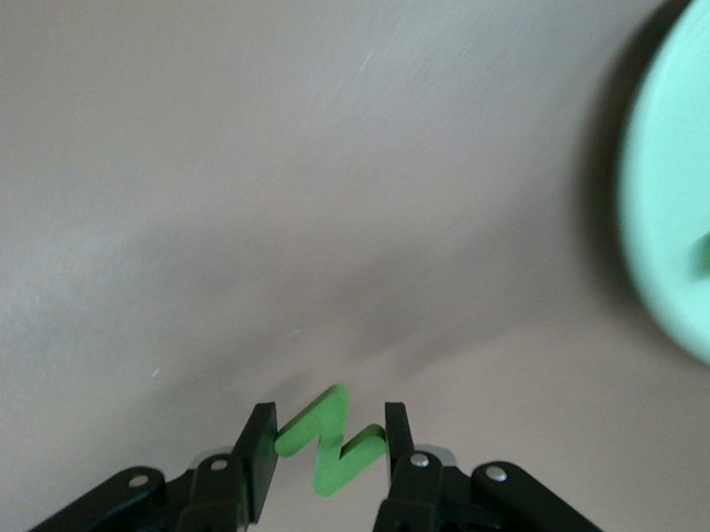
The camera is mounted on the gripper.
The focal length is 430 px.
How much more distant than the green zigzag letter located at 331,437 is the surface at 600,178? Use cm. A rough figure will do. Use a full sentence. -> Behind the green zigzag letter located at 331,437, at a greater camera distance, sits the surface at 600,178, by 4 centimetres.
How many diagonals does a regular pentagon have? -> A regular pentagon has five diagonals.
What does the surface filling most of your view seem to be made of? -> It seems to be brushed metal, judging by its smooth grey sheen and fine scratches.
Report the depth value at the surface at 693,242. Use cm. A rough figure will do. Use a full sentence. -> The camera is separated from the surface at 693,242 by 20 centimetres.
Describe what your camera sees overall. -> Two black gripper fingers with metal screws reach in from the bottom edge, holding a green zigzag-shaped piece between their tips. Behind them is a smooth grey surface with soft shadows and faint reflections. At the right edge, part of a rounded mint-green object is visible, cut off by the frame.
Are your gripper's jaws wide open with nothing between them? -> No, they're not empty.
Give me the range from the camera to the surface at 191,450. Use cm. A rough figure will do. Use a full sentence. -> Seen from the camera, the surface at 191,450 lies at a depth of 21 centimetres.
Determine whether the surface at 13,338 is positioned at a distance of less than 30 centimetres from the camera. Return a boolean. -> True
